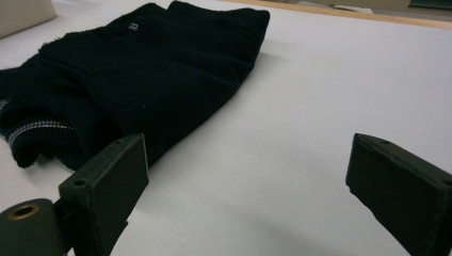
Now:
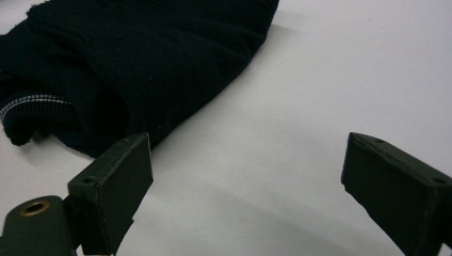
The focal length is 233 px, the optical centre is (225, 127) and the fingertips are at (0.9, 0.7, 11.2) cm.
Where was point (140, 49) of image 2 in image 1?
[136, 80]
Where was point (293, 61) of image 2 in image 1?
[280, 86]
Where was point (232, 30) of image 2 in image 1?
[222, 60]
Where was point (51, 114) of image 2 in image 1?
[55, 138]
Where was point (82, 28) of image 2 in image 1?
[86, 62]
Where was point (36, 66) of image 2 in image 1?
[44, 96]
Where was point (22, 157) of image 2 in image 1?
[26, 178]
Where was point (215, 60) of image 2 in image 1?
[205, 87]
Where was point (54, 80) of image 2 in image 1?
[59, 108]
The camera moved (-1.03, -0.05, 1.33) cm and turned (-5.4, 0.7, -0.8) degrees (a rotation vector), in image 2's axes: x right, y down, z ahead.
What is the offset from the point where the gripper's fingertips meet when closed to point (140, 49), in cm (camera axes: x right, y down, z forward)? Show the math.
In image 1: (136, 80)
Lens distortion: small
Corrected for the turn = (136, 80) rotated by (5.4, -0.7, 0.8) degrees = (131, 55)
Parallax in x = 131 - 140 = -9 px, too small to triangulate
Depth by eye ~ 14.2 cm
Right of the camera = (x - centre x) * depth / focal length = (140 - 225) * 14.2 / 233 = -5.2 cm
Down from the camera = (y - centre y) * depth / focal length = (49 - 127) * 14.2 / 233 = -4.8 cm
Offset = (right, down, depth) - fingertips = (-5.2, -4.8, 14.2) - (0.9, 0.7, 11.2) = (-6.1, -5.5, 3.0) cm
Between the fingers? no
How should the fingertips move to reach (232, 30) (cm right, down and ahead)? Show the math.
In image 1: (222, 60)
Lens distortion: small
Corrected for the turn = (222, 60) rotated by (5.4, -0.7, 0.8) degrees = (220, 35)
Parallax in x = 220 - 232 = -12 px
Pixels from centre = 220 - 225 = -5 px
Depth = (focal length * move right - pixels from centre * move ahead) / parallax = (233 * (-1.03) - (-5) * 1.33) / (-12) = (-239.99 - (-6.65)) / (-12) = -233.34 / (-12) = 19.4 cm
Right of the camera = (x - centre x) * depth / focal length = (232 - 225) * 19.4 / 233 = 0.6 cm
Down from the camera = (y - centre y) * depth / focal length = (30 - 127) * 19.4 / 233 = -8.1 cm
Offset = (right, down, depth) - fingertips = (0.6, -8.1, 19.4) - (0.9, 0.7, 11.2) = (-0.3, -8.8, 8.2) cm
Between the fingers? no
